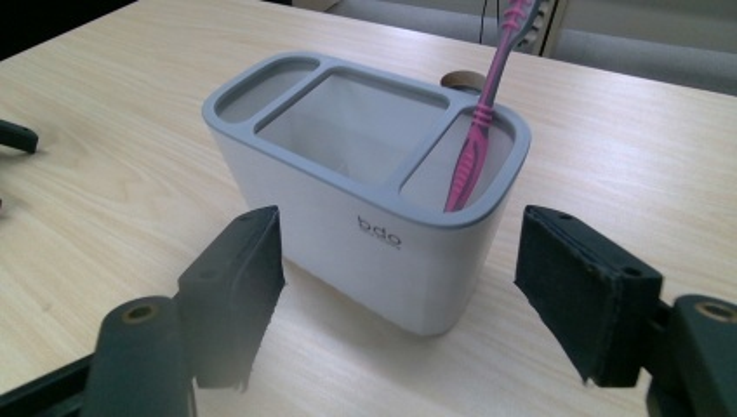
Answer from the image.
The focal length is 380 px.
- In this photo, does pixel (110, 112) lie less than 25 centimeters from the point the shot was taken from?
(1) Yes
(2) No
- (2) No
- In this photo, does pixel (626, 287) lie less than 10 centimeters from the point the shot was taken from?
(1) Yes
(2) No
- (1) Yes
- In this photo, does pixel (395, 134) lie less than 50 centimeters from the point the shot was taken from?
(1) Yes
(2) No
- (1) Yes
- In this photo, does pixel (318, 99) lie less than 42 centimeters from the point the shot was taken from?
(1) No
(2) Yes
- (2) Yes
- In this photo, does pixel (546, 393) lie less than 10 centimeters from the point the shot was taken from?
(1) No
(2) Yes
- (1) No
